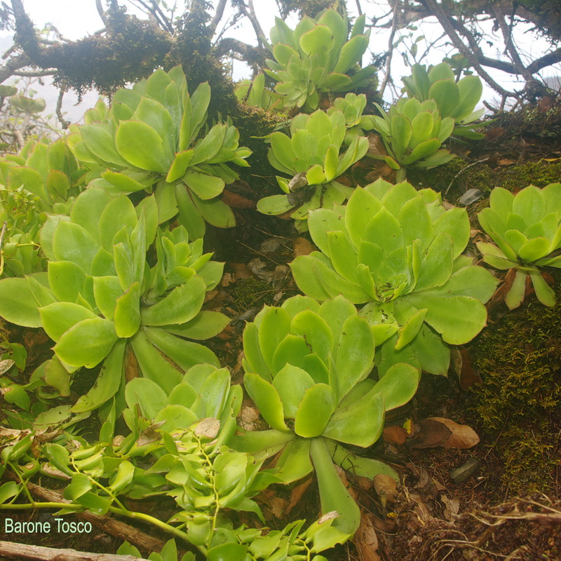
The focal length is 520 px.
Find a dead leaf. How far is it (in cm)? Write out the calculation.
Position in the image: (458, 433)
Opposite edges: (430, 416), (475, 444)
Apparent size = √((475 - 430)² + (444 - 416)²) = 53 px
Physical size ≈ 7.8 cm
Depth = focal length · physical size / apparent size = 520 · 7.8 / 53 = 76.5 cm
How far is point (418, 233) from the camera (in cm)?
84.7
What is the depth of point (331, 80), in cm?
114.8
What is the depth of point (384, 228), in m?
0.843
